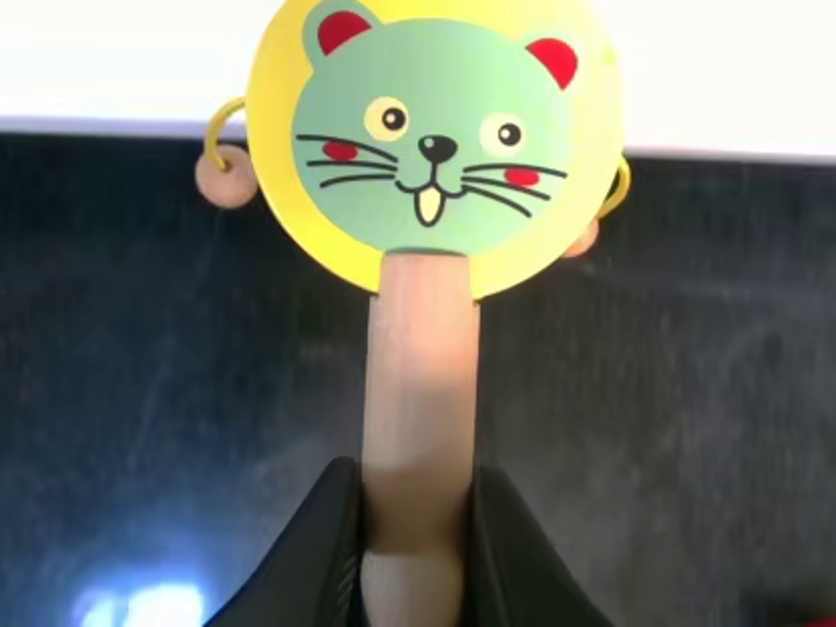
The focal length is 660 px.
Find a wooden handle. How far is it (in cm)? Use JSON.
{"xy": [419, 386], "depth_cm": 8.5}
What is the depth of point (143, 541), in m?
0.23
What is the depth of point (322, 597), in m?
0.07
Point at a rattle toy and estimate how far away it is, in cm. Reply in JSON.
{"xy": [439, 133], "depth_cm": 8.6}
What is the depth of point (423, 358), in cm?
8.5
